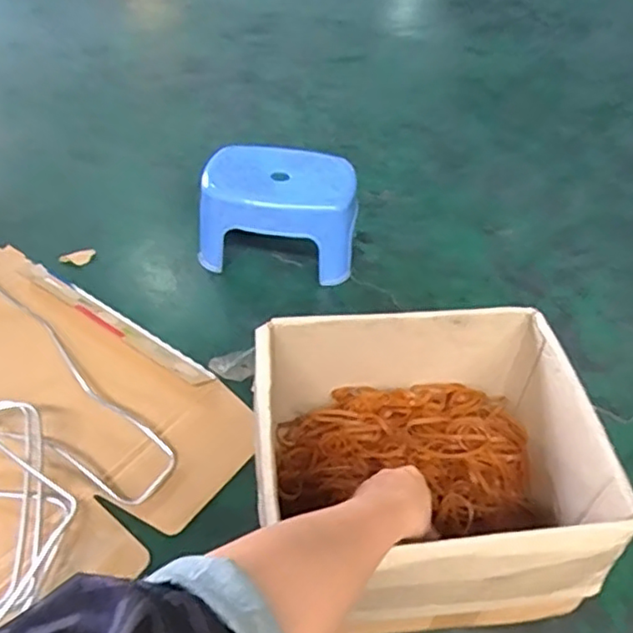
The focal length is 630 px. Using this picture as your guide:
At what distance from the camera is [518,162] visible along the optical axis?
1319 millimetres

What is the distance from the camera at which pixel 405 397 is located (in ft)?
2.37

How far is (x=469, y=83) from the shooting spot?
157.5 centimetres

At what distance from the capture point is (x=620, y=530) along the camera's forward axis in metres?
0.53

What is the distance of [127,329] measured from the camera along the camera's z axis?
2.959 feet

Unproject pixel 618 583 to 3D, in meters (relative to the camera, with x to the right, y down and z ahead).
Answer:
(0.330, 0.292, 0.688)

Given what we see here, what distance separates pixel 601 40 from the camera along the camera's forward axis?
1.93 meters

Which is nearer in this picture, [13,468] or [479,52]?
[13,468]

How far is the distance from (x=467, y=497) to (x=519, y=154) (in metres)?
0.94

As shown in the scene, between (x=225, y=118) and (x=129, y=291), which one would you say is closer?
(x=129, y=291)

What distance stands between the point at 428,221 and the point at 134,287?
54.3 centimetres

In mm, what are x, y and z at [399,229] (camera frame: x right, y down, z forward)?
(152, -160, 1154)

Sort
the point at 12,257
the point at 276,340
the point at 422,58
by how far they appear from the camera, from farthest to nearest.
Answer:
1. the point at 422,58
2. the point at 12,257
3. the point at 276,340

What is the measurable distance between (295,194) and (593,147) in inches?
31.72

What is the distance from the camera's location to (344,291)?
1.03m

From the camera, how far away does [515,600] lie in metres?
0.58

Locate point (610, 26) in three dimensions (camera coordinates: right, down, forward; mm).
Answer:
(953, -942, 2043)

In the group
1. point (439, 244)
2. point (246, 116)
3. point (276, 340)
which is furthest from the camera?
point (246, 116)

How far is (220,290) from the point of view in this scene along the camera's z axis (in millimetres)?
1016

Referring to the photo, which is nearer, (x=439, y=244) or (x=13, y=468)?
(x=13, y=468)

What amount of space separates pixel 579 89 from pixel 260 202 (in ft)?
3.57

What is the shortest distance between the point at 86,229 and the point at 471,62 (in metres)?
1.12

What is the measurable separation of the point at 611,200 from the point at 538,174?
150mm
